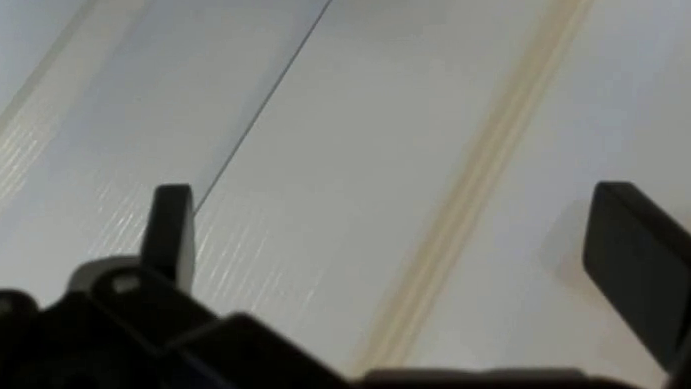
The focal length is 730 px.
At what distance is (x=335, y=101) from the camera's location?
28.5 centimetres

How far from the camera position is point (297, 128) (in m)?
0.28

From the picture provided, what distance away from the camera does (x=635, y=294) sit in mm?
151

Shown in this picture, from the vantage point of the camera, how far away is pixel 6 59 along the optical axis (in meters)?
0.34

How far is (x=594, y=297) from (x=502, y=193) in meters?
0.04

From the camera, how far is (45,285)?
277 mm

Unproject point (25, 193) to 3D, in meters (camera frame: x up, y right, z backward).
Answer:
(0.000, -0.136, -0.299)

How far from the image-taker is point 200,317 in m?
0.11

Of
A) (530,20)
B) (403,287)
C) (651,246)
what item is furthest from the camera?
(530,20)

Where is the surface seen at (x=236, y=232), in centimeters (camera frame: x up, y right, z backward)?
(-1.4, -4.0, -26.9)

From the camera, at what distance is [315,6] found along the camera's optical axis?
0.31 metres

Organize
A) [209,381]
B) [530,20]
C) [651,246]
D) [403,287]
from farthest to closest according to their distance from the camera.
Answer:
[530,20] > [403,287] > [651,246] > [209,381]

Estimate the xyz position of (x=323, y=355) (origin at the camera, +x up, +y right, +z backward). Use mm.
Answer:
(-52, -8, -244)

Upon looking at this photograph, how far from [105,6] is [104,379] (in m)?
0.27

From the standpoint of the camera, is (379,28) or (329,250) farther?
(379,28)

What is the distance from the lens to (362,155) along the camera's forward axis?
0.893 ft

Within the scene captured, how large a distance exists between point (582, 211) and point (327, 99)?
100 mm

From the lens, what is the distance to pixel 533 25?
281mm

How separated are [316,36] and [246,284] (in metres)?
0.11

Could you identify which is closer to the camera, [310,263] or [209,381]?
[209,381]

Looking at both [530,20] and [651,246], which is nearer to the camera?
[651,246]

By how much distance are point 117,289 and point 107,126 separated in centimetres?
21.0

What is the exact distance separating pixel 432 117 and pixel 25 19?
212mm
